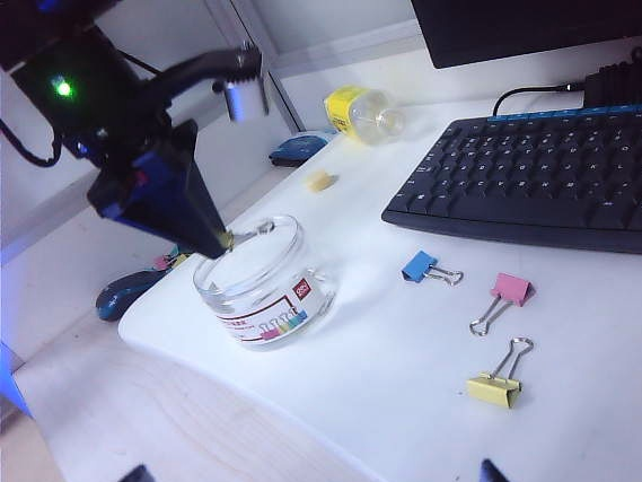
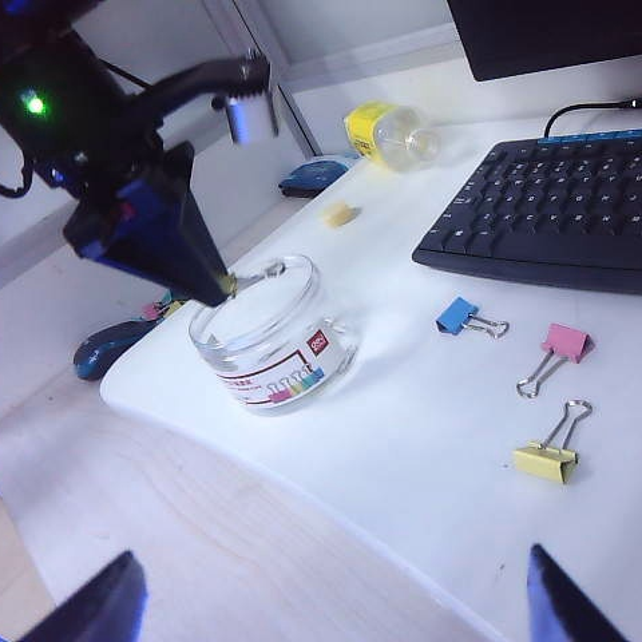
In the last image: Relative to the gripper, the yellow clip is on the right.
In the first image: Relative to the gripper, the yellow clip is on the right.
